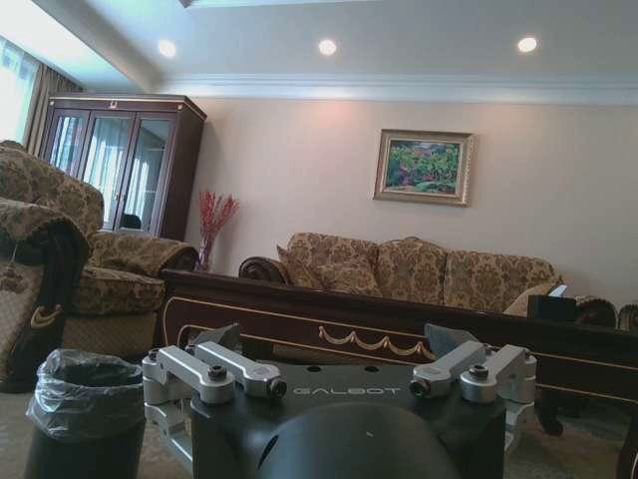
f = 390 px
What distance separates pixel (x=584, y=441) from pixel (x=136, y=151), in meters?
=> approx 3.96m
If I'm looking through this camera, how far away is the trash bin seen at (x=85, y=419), in meters?
=> Maybe 0.78m.
Could you estimate how far the table seen at (x=349, y=313) is from the camera, in meters?
=> About 1.34m from the camera.
What is the depth value of pixel (x=584, y=441), in meters?
=> Depth: 1.74m.
Estimate the real-world distance between the table seen at (x=349, y=313) and pixel (x=421, y=200). Give it in meters.
=> Straight line: 2.36m.
